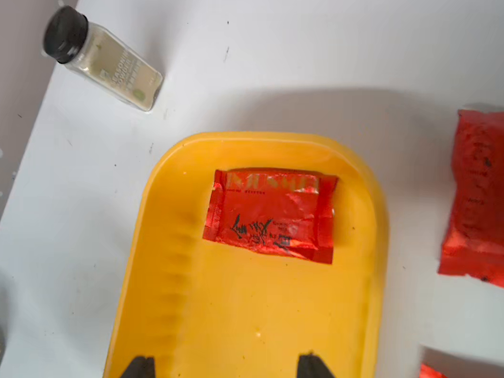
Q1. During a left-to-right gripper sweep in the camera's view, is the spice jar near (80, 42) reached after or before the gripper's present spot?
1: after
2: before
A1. 2

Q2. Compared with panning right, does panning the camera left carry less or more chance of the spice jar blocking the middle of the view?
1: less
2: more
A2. 2

